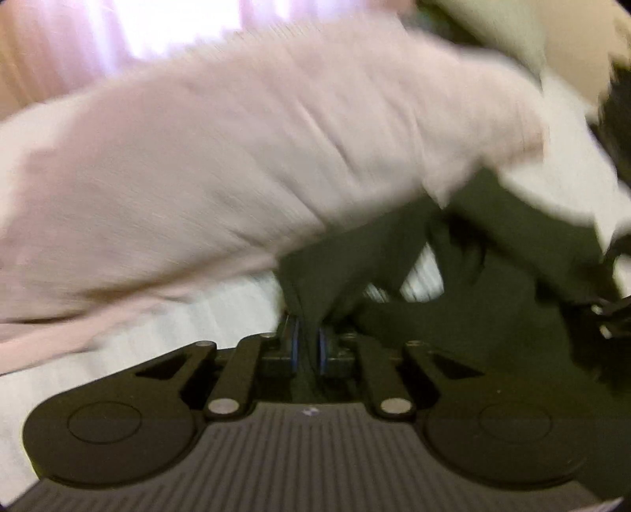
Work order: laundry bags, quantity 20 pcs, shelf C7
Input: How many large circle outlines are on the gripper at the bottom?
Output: Two
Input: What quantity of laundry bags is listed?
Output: The work order lists 20 pcs of laundry bags.
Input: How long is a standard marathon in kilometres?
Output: About 42.2 km
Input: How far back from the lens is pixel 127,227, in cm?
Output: about 17.7 centimeters
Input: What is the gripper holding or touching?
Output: A dark green cloth or garment
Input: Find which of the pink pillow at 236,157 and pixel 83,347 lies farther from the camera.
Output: the pink pillow at 236,157
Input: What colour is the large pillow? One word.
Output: Pink
